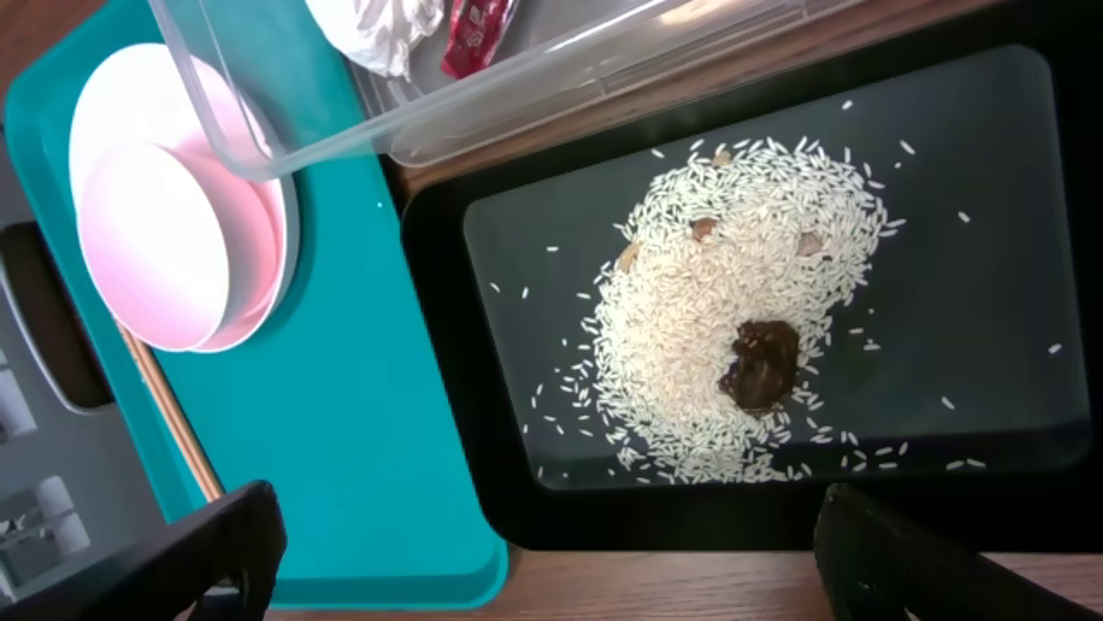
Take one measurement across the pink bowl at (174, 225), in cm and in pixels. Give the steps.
Real size ≈ 11.9 cm
Opposite edges: (115, 151), (230, 323)
Size in the image = √((230 - 115)² + (323 - 151)²) = 207 px
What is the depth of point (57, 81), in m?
0.383
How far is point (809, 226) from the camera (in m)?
0.236
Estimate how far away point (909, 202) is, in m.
0.222
